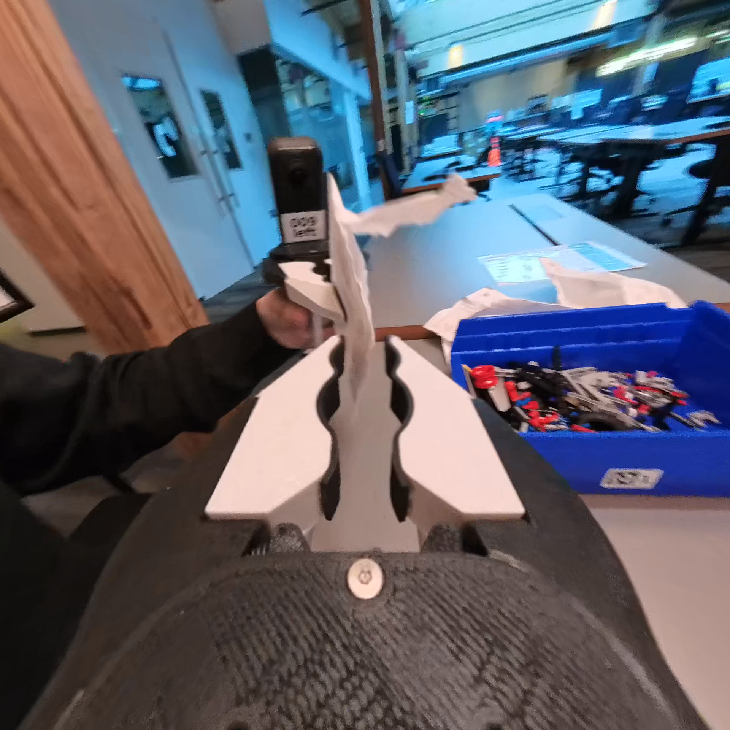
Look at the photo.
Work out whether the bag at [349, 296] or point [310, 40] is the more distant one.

Point [310, 40]

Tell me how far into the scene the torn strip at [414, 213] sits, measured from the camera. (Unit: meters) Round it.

Roughly 0.12 meters

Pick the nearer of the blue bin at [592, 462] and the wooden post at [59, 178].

The blue bin

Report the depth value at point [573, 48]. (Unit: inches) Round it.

Roughly 182 inches

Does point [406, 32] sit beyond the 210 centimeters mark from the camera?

Yes

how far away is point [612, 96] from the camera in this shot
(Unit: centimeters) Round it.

Roughly 445 centimeters

